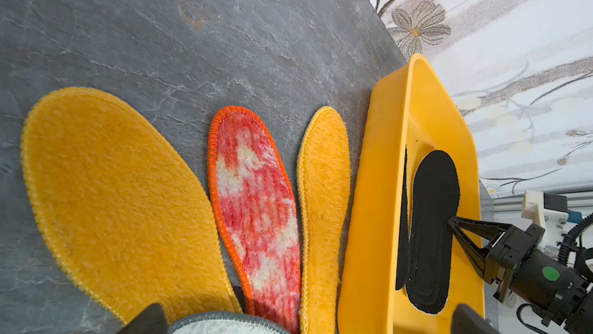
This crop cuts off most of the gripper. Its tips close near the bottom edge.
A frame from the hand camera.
Question: What side-to-side motion aligns the claw with the red speckled insole @ 253,201 (cm)?
Answer: 4.6 centimetres left.

Question: Is the gripper going to be short of the orange-yellow insole @ 123,214 even after moving 10 centimetres in the direction it points? (yes/no)
Answer: No.

Question: how far is the red speckled insole @ 253,201 in front of gripper along the direction its pointing
(in cm)
Answer: ~12.1 centimetres.

Question: How far left or right of the fingertips is the orange-yellow insole @ 123,214 (cm)?
Answer: 10.6 centimetres left.

